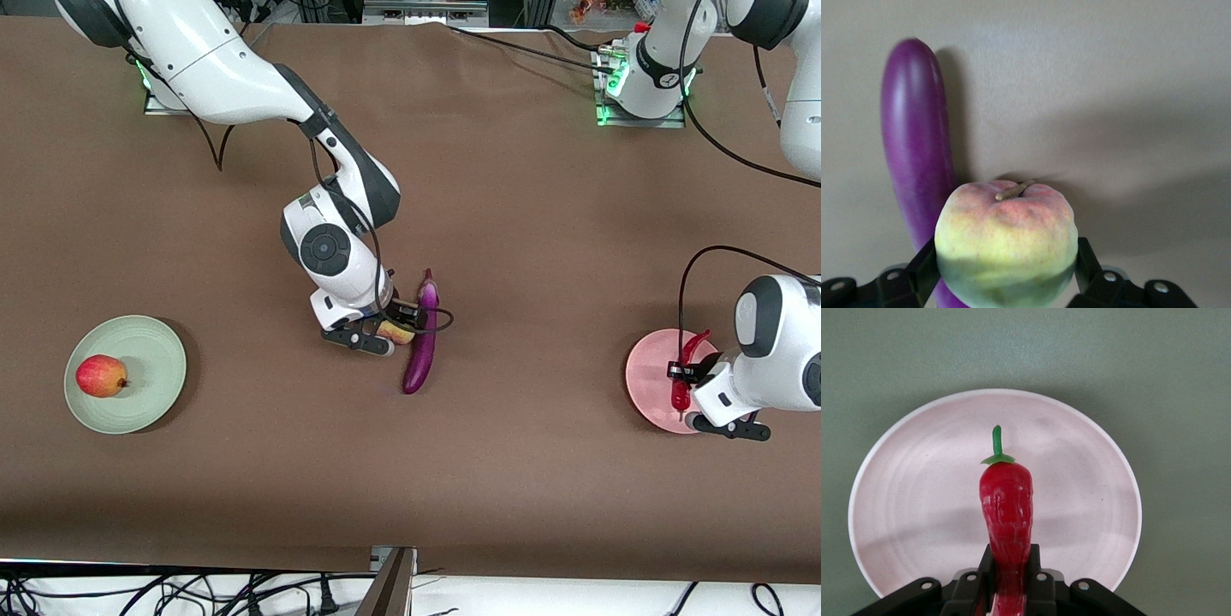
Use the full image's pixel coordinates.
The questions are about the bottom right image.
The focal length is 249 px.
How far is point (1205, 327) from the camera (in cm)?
16.4
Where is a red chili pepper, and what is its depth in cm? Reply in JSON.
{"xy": [1008, 510], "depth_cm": 12.7}
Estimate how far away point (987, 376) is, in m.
0.162
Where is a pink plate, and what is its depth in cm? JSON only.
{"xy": [918, 501], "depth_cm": 17.2}
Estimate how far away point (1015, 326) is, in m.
0.154
